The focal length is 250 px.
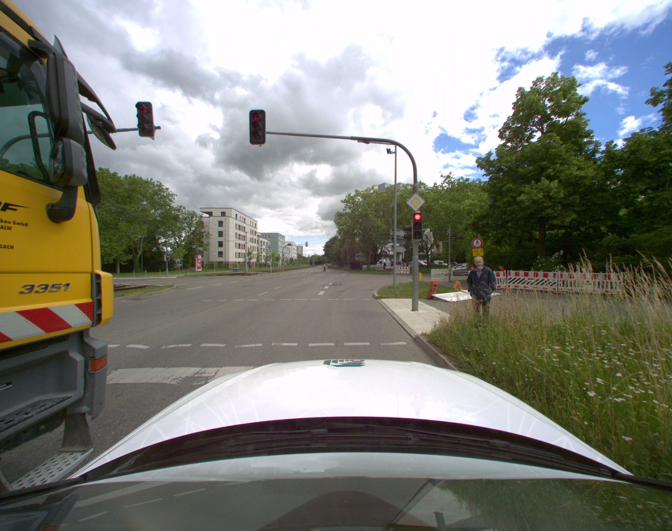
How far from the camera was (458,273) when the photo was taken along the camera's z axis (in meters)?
32.7

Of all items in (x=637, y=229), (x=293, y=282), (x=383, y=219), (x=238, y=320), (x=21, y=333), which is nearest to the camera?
(x=21, y=333)

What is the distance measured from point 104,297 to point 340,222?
4009 centimetres

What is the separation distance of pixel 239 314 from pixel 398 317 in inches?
192

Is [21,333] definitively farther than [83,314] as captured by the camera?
No

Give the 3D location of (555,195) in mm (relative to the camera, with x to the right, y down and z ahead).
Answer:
(10317, -3231, 12060)

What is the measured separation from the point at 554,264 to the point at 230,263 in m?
73.1

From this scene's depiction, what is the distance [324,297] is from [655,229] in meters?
13.9

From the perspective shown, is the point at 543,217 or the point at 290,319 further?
the point at 543,217

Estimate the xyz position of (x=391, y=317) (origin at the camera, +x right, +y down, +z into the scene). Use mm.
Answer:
(1442, 1506, 7197)

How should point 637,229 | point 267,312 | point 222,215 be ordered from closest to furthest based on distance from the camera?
point 267,312, point 637,229, point 222,215

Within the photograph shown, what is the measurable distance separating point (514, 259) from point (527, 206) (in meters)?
4.34

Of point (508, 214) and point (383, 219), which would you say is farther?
point (383, 219)

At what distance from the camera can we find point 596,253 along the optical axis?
1210cm

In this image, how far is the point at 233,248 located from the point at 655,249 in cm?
7849

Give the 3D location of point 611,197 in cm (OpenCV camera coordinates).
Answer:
(1295, -315, 1203)

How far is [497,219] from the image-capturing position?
49.3ft

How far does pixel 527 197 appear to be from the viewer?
1233cm

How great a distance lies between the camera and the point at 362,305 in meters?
9.44

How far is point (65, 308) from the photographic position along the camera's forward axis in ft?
4.94

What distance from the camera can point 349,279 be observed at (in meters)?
24.1

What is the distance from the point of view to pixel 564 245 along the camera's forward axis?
16.1 metres

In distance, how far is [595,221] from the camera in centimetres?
1228
